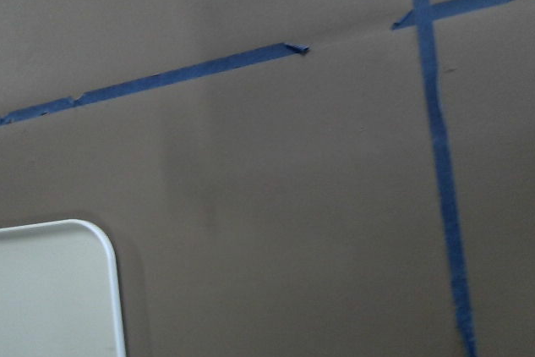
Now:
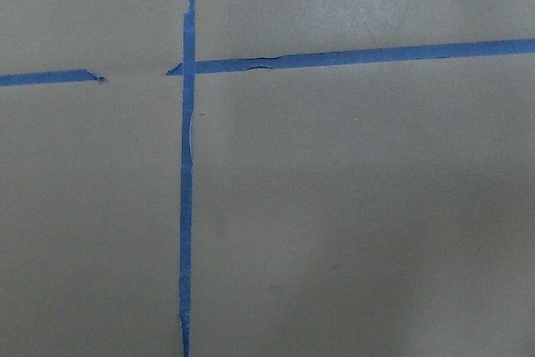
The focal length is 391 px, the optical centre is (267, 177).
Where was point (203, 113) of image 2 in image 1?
[453, 69]
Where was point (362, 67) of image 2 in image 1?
out of view
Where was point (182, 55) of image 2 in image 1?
[411, 0]
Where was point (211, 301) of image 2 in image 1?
[502, 306]
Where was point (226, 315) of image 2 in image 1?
[527, 321]
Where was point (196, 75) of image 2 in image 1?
[435, 22]
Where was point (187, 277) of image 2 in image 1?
[462, 279]
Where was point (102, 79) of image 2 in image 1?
[307, 50]
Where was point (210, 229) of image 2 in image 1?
[486, 215]
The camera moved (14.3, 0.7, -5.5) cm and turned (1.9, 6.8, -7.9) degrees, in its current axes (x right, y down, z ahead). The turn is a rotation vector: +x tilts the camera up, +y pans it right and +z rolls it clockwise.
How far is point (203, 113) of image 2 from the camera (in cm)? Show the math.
In image 1: (453, 69)
Lens distortion: small
Corrected for the turn = (453, 69) rotated by (-1.9, -6.8, 7.9) degrees = (409, 110)
Parallax in x = 409 - 203 = 206 px
Pixels from centre = 409 - 267 = 142 px
Depth = (focal length · move right - pixels from centre · move ahead) / parallax = (391 · 14.3 - 142 · (-5.5)) / 206 = (5591.3 - (-781)) / 206 = 6372.3 / 206 = 30.9 cm
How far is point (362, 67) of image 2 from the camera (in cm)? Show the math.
In image 1: out of view, so can't triangulate
Depth by eye ≈ 29.0 cm
